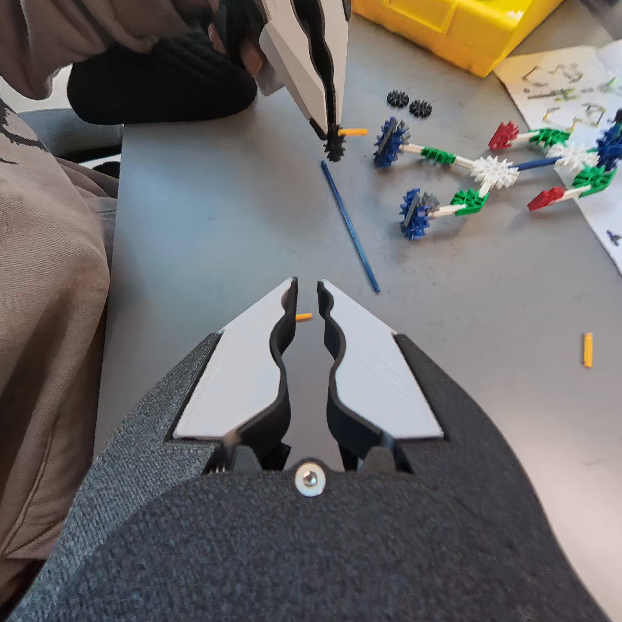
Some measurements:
Say the depth of the loose blue rod at <349, 227>. I need it in meters.
Answer:
0.222 meters
Tell me the distance between the camera and the yellow bin at <455, 26>. I need it in meters.
Answer:
0.266 meters
Where along the depth axis is point <599, 9>, counting from the camera in meters?
Answer:
0.346 meters
Is point <531, 387> located more distant from the camera compared to point <467, 402>? Answer yes or no.
Answer:
Yes
Given point <243, 231> and the black toothed connector at <335, 145>, return the one closer to the camera.
Answer:
The black toothed connector at <335, 145>
I want to know how far point <420, 420> is from the camera. I need it in meters.
Answer:
0.067 meters
how about point <270, 110>, is it farther than 0.2 meters from the camera
Answer yes or no.
Answer:
Yes
Can you tell how far point <22, 56> is from the camera in meters?
Answer:
0.228 meters
